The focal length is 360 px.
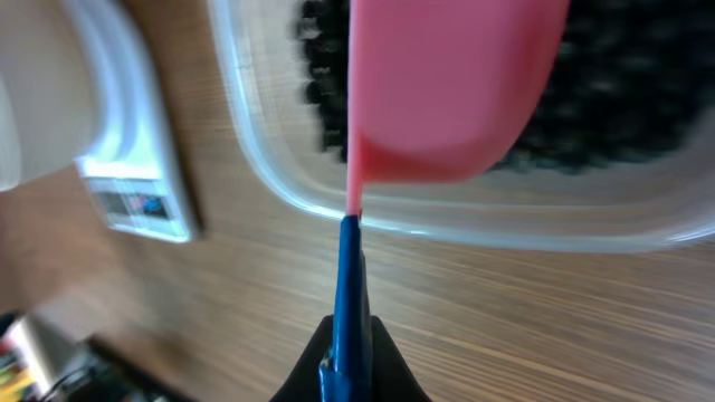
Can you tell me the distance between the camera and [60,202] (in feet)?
1.702

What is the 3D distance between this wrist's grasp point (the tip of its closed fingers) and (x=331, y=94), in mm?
91

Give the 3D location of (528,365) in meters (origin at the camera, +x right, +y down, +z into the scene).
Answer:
(0.093, 0.087, 0.190)

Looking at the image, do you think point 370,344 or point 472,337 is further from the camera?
point 472,337

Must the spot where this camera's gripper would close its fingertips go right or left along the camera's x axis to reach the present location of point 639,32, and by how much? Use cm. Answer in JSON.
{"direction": "right", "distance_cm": 7.9}

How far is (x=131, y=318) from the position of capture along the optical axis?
510 mm

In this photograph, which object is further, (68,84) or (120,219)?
(120,219)

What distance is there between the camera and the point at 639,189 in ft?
0.459

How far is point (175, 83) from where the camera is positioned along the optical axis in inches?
11.06

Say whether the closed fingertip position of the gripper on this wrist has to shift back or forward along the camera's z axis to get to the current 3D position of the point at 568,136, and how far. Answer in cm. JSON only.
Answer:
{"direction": "forward", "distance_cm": 1.8}

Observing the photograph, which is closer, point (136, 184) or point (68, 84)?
point (68, 84)

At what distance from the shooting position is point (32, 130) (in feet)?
0.755

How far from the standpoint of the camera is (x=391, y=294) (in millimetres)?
227

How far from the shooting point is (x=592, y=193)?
149mm

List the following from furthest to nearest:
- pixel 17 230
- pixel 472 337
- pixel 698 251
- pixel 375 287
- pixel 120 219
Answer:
pixel 17 230 > pixel 120 219 > pixel 375 287 > pixel 472 337 > pixel 698 251

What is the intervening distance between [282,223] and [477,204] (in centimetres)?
14.3

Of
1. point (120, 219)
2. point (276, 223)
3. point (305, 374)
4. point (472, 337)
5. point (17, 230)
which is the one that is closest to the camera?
point (305, 374)

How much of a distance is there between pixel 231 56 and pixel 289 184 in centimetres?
14.2

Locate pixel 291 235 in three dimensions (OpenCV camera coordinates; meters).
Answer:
(-0.045, 0.025, 0.262)

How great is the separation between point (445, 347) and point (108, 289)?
51.3 cm

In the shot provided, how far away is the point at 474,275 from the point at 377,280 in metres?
0.063

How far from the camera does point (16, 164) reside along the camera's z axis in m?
0.238

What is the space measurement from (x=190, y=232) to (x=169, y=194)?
0.038 m

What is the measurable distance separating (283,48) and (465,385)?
23.0 centimetres

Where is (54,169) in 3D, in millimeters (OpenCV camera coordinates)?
(-226, -24, 271)

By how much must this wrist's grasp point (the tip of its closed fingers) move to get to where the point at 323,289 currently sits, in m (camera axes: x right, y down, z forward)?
(-0.022, 0.030, 0.167)

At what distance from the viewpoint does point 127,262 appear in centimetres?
44.9
